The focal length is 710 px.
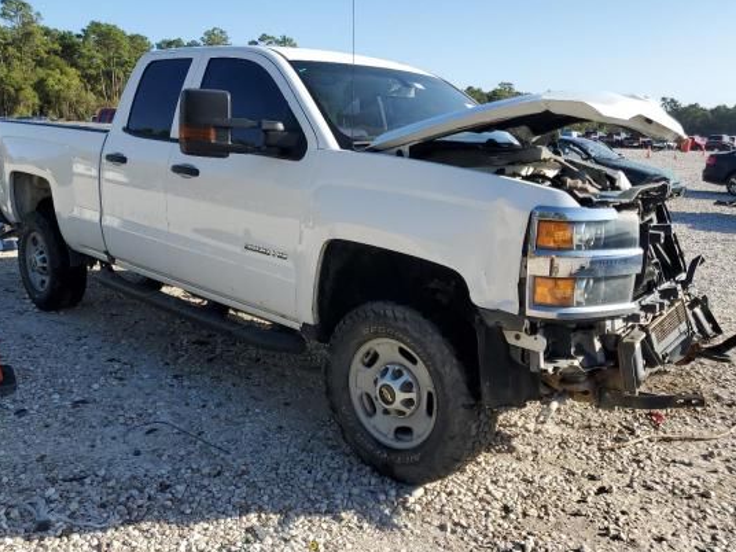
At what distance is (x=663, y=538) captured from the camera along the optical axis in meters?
3.07

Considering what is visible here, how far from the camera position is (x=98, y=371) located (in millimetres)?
4768

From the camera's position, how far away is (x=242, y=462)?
11.9 feet

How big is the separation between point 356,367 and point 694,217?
1307cm

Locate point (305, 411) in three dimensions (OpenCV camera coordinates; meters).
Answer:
(-0.38, 0.81, 4.30)

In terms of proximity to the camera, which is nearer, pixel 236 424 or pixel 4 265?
pixel 236 424

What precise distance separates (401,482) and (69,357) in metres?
2.76

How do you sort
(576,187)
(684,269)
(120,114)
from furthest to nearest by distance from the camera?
(120,114), (684,269), (576,187)

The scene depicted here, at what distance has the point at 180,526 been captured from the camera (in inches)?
121

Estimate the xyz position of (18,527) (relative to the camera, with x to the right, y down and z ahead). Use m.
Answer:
(-1.47, 1.06, 3.01)

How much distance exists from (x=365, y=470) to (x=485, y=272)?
1289 millimetres

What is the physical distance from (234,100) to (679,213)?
43.7 feet

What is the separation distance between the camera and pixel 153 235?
4.66 metres

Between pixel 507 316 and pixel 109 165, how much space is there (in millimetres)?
3296

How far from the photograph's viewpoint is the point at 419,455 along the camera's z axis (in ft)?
10.9

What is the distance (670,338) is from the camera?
3499 millimetres

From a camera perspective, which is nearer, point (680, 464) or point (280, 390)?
point (680, 464)

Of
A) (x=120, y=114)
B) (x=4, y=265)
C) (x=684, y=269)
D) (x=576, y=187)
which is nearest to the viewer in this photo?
(x=576, y=187)

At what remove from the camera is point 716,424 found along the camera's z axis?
13.8 feet

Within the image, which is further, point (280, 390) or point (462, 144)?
point (280, 390)

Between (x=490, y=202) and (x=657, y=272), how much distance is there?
1.37 metres

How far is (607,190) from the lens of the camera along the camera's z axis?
12.2 feet

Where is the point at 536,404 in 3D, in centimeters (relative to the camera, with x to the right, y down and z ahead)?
(102, 78, 435)
